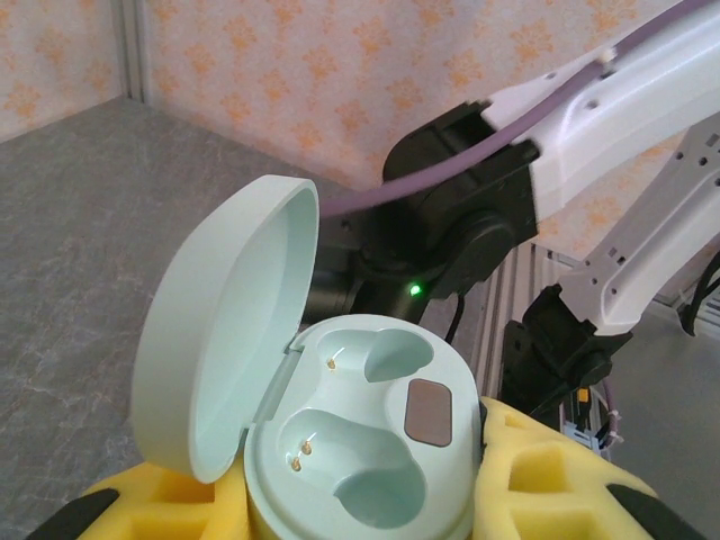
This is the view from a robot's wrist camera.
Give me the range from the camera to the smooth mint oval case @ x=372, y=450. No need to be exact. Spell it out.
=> Three inches.
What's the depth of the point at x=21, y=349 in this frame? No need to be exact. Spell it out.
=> Sixteen inches.
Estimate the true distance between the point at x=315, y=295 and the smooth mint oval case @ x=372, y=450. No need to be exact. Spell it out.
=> Six inches.
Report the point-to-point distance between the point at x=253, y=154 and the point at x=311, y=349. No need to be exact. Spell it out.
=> Twenty-eight inches.
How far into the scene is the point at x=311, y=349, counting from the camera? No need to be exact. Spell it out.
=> Four inches.
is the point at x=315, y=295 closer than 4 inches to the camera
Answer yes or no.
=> No.
